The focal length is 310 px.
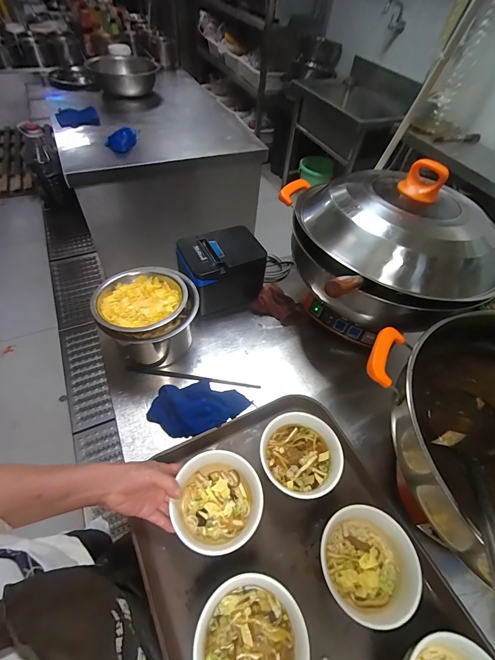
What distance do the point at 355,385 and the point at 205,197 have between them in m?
1.223

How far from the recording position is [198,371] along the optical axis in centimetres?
67.2

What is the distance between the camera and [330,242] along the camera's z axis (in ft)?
2.016

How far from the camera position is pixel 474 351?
569 mm

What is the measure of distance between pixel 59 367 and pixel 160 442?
1327 mm

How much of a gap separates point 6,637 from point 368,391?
76.5cm

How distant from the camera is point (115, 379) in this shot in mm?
642

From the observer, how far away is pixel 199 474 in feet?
1.616

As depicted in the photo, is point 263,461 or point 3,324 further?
point 3,324

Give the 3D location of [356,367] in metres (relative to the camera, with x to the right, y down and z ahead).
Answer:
(0.284, 0.098, 0.814)

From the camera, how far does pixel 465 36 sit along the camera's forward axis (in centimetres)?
151.1

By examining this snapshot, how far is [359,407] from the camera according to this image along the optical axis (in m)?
0.819

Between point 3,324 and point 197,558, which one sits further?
point 3,324

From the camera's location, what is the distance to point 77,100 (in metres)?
1.639

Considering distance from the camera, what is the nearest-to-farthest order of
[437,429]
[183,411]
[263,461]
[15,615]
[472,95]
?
1. [15,615]
2. [437,429]
3. [263,461]
4. [183,411]
5. [472,95]

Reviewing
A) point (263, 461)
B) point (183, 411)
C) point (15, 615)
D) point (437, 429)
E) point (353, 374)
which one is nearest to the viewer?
point (15, 615)

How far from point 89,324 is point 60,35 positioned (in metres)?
1.720

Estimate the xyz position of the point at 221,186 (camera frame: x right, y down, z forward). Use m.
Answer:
(-0.127, -0.709, 1.541)

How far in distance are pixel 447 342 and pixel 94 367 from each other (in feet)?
4.985

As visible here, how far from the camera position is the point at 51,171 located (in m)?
2.197

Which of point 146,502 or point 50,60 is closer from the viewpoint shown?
point 146,502

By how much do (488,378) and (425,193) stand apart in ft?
1.105

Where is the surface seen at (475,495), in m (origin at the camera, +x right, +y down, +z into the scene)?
(0.233, 0.170, 0.320)
